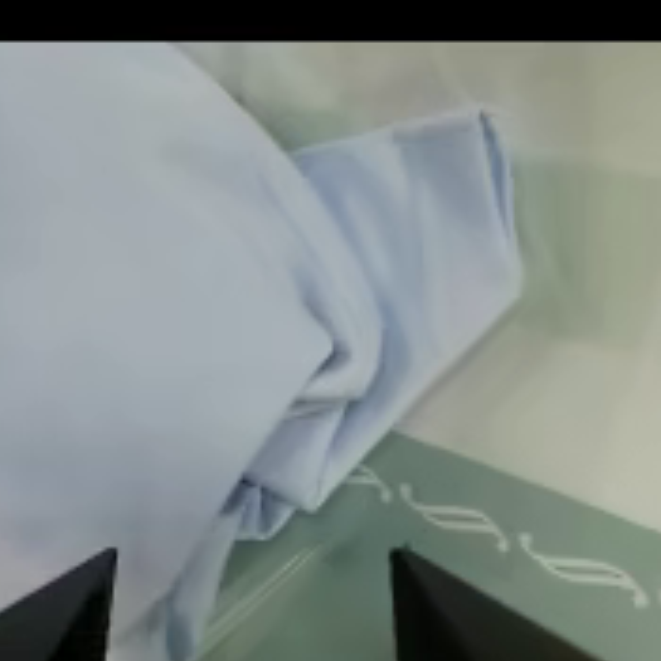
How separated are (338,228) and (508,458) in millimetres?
73

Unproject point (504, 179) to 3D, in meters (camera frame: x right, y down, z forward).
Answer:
(0.039, -0.034, 0.205)

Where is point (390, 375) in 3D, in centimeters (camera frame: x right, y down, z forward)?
(1.6, 1.2, 23.3)

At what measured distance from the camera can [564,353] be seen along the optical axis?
0.210m

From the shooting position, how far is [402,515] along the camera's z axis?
24.5cm

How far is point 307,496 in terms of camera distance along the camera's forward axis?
9.56 inches

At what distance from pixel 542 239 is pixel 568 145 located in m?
0.021

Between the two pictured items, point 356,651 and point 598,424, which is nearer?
point 598,424

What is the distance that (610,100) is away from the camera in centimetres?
19.1

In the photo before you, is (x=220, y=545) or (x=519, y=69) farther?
(x=220, y=545)

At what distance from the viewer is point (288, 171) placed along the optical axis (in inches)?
8.99

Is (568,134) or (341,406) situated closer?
(568,134)

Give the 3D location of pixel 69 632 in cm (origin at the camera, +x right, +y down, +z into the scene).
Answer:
(-4.7, 5.4, 14.8)

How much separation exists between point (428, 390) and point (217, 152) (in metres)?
0.085

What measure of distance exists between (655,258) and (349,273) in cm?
7.3

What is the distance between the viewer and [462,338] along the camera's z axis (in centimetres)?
22.1

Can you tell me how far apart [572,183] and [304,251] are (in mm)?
68

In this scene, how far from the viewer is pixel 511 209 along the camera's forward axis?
0.677 ft

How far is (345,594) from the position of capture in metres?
0.264

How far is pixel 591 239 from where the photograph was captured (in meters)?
0.200

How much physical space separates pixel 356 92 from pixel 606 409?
0.096 meters
